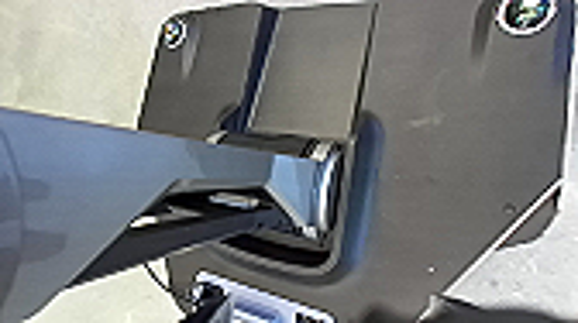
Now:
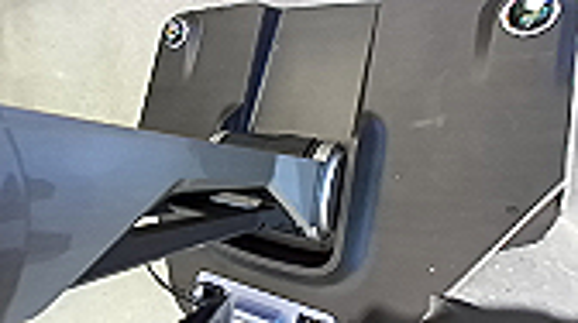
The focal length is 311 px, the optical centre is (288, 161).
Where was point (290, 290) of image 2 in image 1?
[289, 290]
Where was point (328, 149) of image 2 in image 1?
[325, 149]
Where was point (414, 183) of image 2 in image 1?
[412, 183]
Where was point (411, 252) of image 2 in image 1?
[409, 251]
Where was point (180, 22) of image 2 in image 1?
[178, 22]
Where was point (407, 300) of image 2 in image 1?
[406, 300]
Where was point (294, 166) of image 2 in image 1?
[291, 166]
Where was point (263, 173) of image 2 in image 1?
[260, 173]
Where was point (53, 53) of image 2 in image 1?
[50, 54]
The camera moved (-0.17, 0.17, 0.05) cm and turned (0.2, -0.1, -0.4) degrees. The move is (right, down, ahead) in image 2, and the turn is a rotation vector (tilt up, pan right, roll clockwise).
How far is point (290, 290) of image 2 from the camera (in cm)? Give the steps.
In image 1: (289, 290)
Lens distortion: small
Without the rotation = (289, 290) rotated by (-0.2, 0.1, 0.4) degrees = (289, 291)
Parallax in x = 289 - 290 = -1 px, too small to triangulate
Depth by eye ≈ 40.9 cm
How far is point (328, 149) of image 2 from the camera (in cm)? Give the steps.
In image 1: (325, 149)
Lens distortion: small
Without the rotation = (325, 149) rotated by (-0.2, 0.1, 0.4) degrees = (326, 150)
Parallax in x = 326 - 328 = -2 px, too small to triangulate
Depth by eye ≈ 34.9 cm
